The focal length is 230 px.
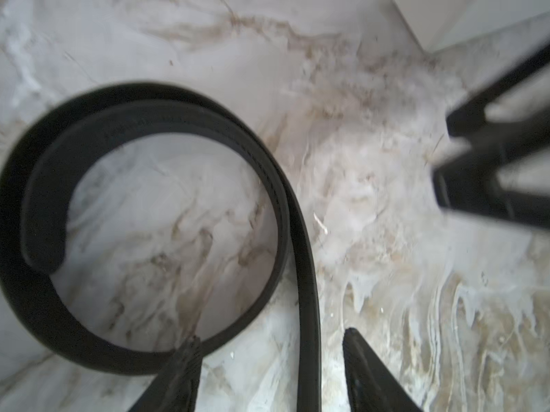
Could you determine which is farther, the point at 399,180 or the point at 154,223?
the point at 399,180

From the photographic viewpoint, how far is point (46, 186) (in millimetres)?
141

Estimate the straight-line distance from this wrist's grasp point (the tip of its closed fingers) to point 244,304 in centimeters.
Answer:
7.1

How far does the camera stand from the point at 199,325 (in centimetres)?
15.3

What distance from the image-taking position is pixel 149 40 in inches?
7.94

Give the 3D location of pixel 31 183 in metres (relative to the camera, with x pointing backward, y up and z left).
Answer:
(-0.133, 0.013, 0.147)

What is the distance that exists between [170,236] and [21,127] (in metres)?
0.137

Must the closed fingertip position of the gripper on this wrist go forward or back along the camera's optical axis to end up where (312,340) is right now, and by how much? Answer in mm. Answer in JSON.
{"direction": "forward", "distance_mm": 57}

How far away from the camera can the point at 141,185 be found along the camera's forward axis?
0.558ft

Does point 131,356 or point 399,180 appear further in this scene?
point 399,180

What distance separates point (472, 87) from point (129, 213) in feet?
1.114

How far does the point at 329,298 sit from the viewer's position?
0.172m

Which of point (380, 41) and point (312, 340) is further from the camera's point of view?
point (380, 41)

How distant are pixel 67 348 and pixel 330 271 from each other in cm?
17.2

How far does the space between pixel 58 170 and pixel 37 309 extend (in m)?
0.081

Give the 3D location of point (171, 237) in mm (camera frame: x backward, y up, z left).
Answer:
(-164, -22, 76)

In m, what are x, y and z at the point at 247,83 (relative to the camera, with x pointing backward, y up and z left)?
(-0.207, 0.100, 0.025)

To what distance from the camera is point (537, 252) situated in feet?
0.697

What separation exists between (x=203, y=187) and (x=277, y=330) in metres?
0.113

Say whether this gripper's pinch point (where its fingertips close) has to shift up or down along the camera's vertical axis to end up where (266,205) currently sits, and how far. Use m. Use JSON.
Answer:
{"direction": "up", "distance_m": 0.054}

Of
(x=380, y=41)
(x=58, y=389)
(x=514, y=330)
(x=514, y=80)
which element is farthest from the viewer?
(x=380, y=41)

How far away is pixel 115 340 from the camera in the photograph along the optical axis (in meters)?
0.143

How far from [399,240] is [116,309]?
21.6 centimetres

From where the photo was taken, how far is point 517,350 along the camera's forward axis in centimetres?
18.6

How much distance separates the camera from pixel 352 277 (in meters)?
0.179

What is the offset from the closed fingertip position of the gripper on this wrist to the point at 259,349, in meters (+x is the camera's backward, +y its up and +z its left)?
(-0.062, -0.039, 0.007)

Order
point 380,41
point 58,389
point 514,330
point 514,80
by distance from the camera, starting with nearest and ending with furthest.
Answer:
1. point 514,80
2. point 58,389
3. point 514,330
4. point 380,41
